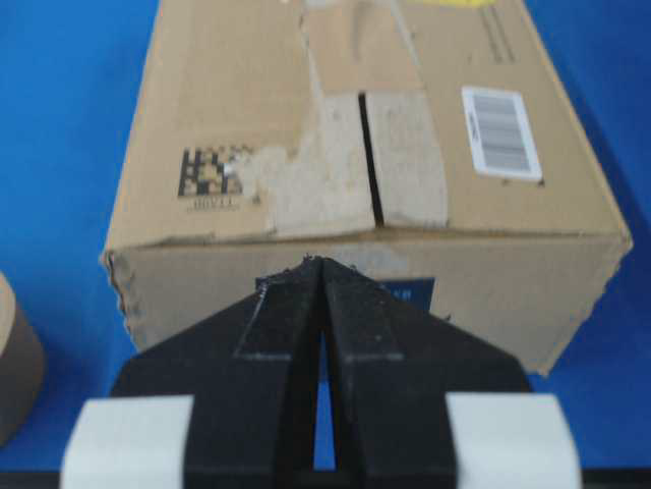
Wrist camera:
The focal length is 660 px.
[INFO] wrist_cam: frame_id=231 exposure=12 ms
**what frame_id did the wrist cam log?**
frame_id 231

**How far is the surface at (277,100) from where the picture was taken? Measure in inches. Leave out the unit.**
11.9

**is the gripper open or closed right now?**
It looks closed, with the two fingers together or nearly so.

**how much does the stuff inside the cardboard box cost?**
Can't tell, a photo doesn't show the price of what's inside.

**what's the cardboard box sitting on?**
It's sitting on a blue surface.

